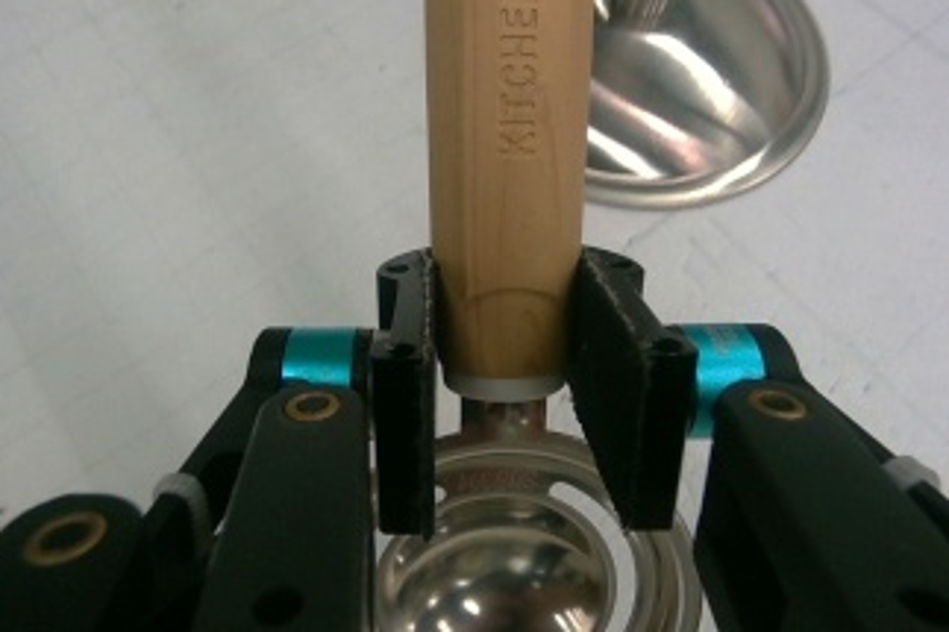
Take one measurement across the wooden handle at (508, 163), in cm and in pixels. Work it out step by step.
Real size ≈ 2.3 cm
Edges: (430, 163), (583, 163)
Apparent size = 583 - 430 = 153 px
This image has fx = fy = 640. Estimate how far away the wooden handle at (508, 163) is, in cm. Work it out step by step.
Depth = focal length · real size / apparent size = 640 · 2.3 / 153 = 9.6 cm
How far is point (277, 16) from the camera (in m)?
0.244
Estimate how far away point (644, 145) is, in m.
0.216
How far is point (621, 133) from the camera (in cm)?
21.7
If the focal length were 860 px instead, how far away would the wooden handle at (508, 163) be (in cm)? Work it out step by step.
Depth = focal length · real size / apparent size = 860 · 2.3 / 153 = 12.9 cm
